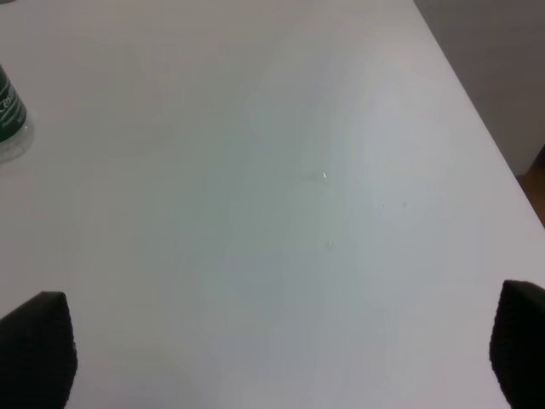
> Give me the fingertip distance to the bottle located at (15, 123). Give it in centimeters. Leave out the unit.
41.1
